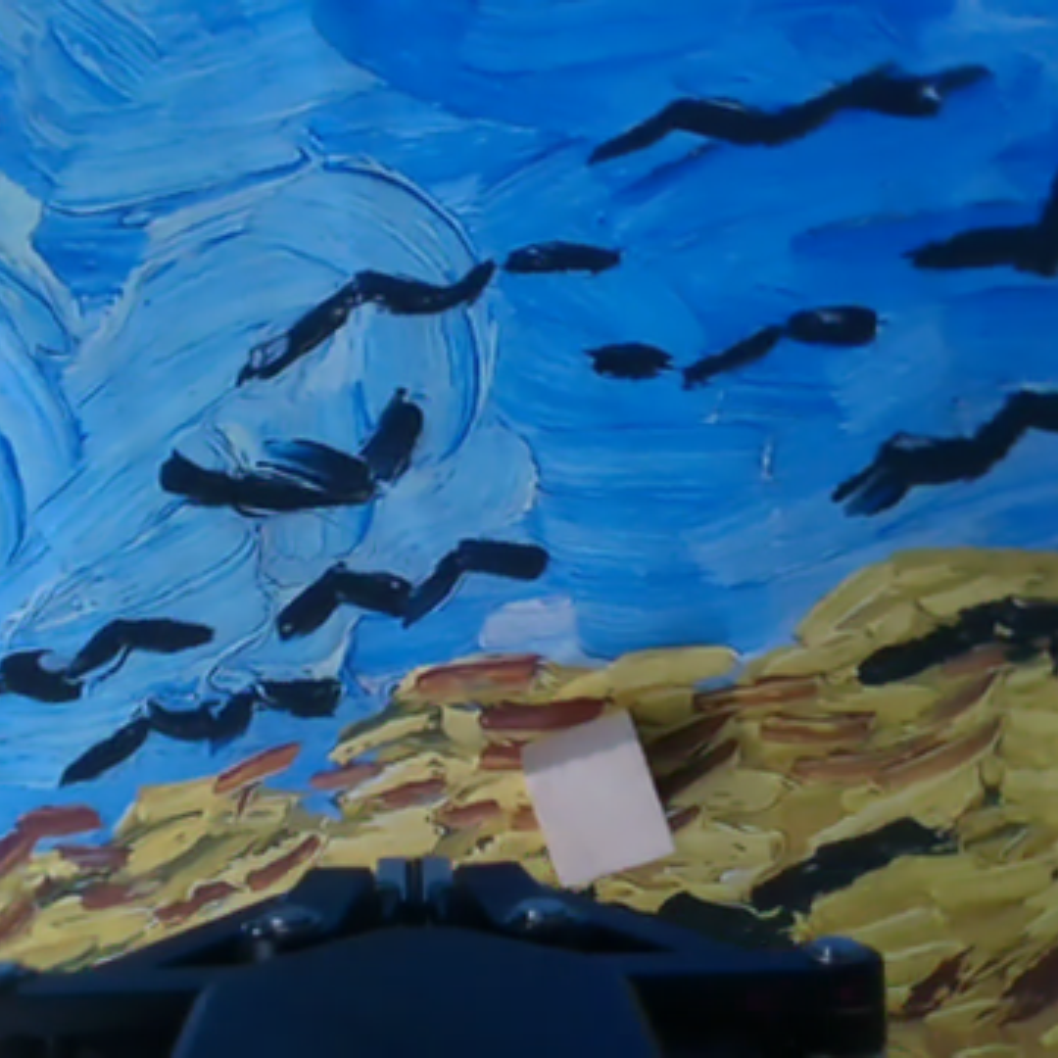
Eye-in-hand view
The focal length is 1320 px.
- To grasp the small block, what opening width is needed (millimetres)? Don't use digits.
- Twenty-nine millimetres
- Give the depth of the small block relative to the camera. Use millimetres. Don't use digits.
- Three hundred twenty-three millimetres
